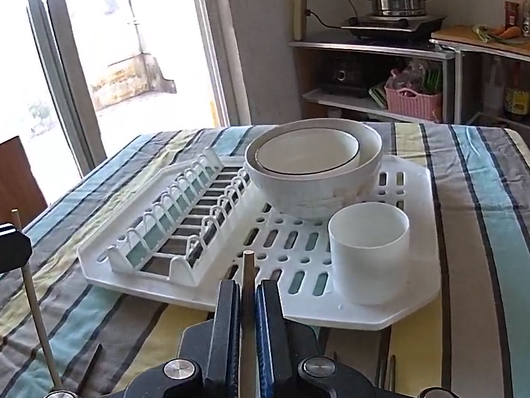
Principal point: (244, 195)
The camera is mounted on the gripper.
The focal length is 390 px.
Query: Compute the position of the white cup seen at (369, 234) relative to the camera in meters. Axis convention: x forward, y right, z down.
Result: (0.323, 0.110, 0.034)
